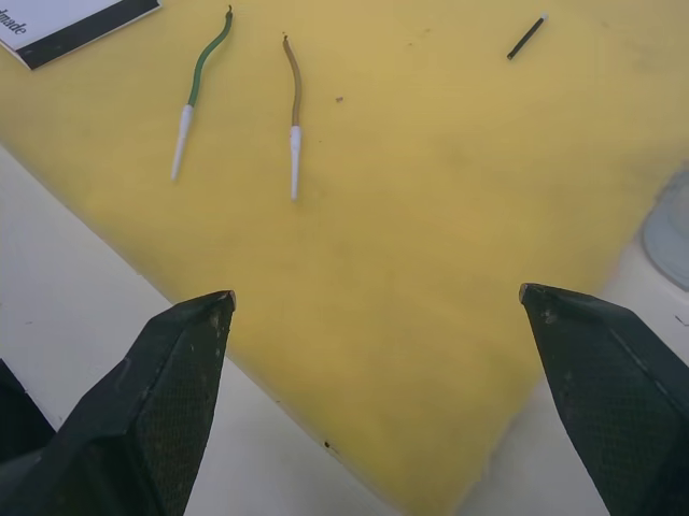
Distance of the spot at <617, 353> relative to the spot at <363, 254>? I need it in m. My estimate is 0.104 m.
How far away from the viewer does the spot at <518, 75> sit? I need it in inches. I'd estimate 8.7 in.
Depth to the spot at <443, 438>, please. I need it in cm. It's about 13.0 cm away.
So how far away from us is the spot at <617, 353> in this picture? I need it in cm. It's roughly 6.9 cm from the lens.
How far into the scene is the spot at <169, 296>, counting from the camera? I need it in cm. 15.7 cm or so.
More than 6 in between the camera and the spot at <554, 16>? Yes.
